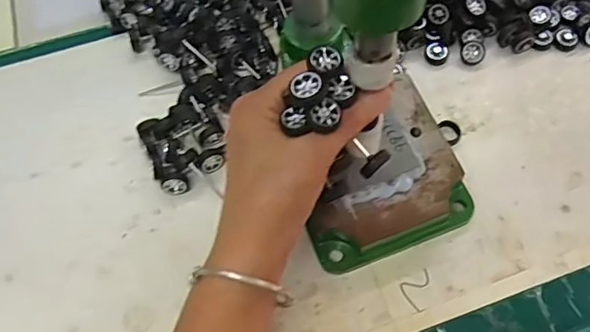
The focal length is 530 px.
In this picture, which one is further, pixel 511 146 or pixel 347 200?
pixel 511 146

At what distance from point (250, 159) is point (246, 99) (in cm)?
3.7

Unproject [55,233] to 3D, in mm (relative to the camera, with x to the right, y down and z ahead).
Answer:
(-171, 48, 394)

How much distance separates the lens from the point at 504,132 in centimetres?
40.6

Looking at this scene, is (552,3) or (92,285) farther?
(552,3)

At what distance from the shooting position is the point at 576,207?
37.3cm

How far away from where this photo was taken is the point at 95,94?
0.45m

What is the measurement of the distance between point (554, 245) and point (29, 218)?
37.6 cm

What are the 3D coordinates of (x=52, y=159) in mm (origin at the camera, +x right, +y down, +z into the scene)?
(-184, -5, 419)

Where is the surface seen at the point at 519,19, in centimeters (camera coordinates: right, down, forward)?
(18.6, -12.1, 42.8)

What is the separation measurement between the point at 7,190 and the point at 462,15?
1.246 feet

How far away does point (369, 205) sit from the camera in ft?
1.16

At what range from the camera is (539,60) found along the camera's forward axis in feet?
1.41

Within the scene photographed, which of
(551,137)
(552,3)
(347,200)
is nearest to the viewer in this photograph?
(347,200)

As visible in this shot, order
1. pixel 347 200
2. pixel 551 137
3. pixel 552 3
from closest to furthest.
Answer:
pixel 347 200 → pixel 551 137 → pixel 552 3

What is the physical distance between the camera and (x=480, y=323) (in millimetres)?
346

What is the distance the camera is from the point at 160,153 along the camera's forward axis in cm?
40.2

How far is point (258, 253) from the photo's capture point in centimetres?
27.9

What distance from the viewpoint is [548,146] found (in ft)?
1.30

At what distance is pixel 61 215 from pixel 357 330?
0.23m

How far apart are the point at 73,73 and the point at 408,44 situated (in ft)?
0.92

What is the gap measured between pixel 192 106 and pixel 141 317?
159 mm
